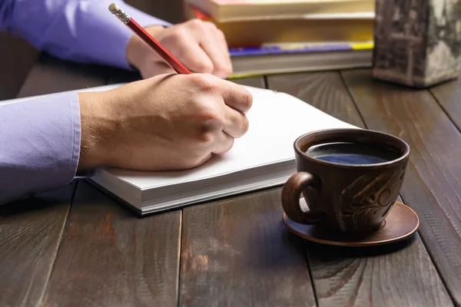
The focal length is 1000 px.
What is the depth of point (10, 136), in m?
0.987
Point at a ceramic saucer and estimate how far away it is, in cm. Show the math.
Location: (381, 236)
Endpoints: (292, 232), (418, 226)
Size in the image = √((418 - 292)² + (232 - 226)²) = 126 px
Real size ≈ 11.2 cm
Depth = focal length · real size / size in the image = 1000 · 11.2 / 126 = 88.9 cm
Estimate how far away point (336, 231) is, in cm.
88.8
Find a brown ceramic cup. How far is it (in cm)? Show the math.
Location: (345, 180)
Endpoints: (282, 200), (406, 162)
Size in the image = √((406 - 282)² + (200 - 162)²) = 130 px
Real size ≈ 11.3 cm
Depth = focal length · real size / size in the image = 1000 · 11.3 / 130 = 86.9 cm
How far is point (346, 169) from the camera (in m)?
0.848
